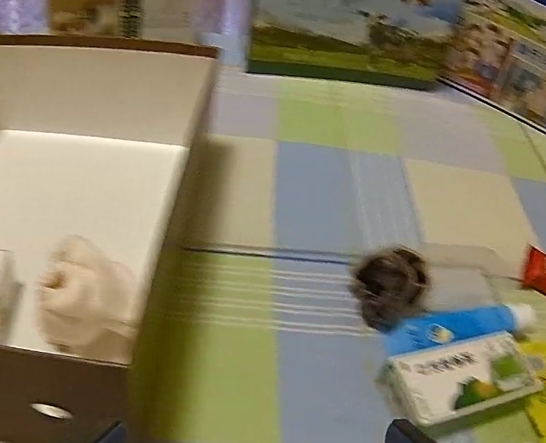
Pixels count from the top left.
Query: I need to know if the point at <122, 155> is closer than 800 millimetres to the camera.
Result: Yep.
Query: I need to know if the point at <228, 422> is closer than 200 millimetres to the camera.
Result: Nope.
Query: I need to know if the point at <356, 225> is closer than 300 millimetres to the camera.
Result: Nope.
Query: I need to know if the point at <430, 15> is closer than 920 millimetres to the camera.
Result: Yep.
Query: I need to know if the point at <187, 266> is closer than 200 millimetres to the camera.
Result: Nope.
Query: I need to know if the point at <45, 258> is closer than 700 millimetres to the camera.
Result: Yep.
